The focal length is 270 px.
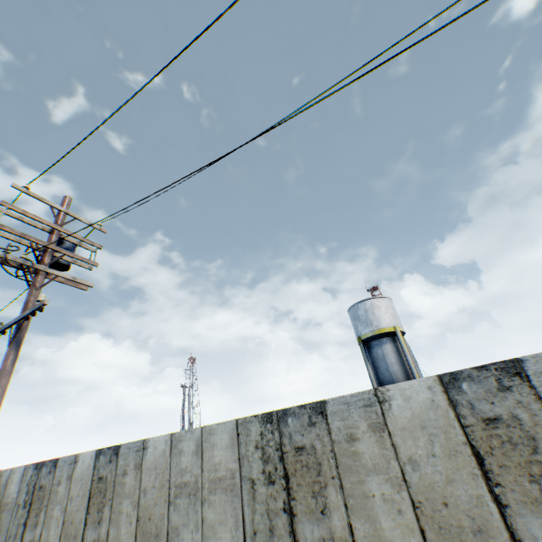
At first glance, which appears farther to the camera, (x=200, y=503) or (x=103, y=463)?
(x=103, y=463)

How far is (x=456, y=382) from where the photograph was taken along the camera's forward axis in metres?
5.05

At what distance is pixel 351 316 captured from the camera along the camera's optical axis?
25.3 meters

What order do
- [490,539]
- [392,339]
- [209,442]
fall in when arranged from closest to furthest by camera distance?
1. [490,539]
2. [209,442]
3. [392,339]

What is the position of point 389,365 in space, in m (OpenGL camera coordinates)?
(9.43, -7.54, -21.64)

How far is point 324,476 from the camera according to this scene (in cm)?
557

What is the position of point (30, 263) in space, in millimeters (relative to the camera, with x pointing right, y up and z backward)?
(-5586, 167, -6305)

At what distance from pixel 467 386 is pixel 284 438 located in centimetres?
393

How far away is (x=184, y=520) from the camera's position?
6770 mm

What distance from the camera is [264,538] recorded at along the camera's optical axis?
5.70 m

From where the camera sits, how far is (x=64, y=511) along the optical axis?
9.07 metres

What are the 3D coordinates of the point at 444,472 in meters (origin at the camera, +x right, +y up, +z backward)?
(2.98, -3.48, -4.66)

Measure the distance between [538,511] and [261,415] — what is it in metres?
5.03

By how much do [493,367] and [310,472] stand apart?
415cm

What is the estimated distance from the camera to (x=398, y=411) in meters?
5.35

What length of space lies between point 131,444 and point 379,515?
297 inches

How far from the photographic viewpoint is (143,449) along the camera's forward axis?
8.34 m

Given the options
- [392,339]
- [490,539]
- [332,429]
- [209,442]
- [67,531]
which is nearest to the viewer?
[490,539]

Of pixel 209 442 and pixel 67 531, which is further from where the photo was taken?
pixel 67 531

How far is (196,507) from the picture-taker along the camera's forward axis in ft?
22.1

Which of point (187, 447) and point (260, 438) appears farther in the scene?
point (187, 447)

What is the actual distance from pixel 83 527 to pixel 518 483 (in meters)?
11.5

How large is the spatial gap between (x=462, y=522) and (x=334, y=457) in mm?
2164
